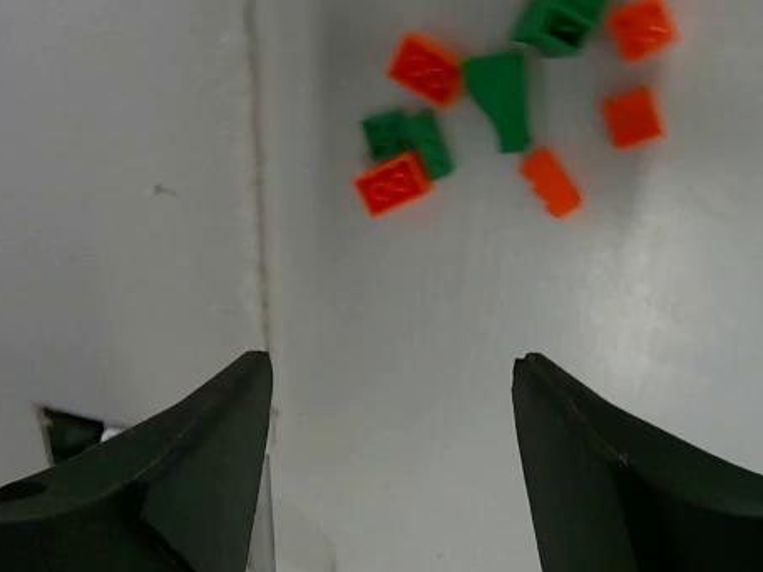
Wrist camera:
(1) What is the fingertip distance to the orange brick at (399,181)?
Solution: 0.101 metres.
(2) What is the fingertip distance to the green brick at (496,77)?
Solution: 0.108 metres.
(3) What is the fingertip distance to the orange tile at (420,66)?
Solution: 0.116 metres.
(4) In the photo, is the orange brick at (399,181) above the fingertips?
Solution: Yes.
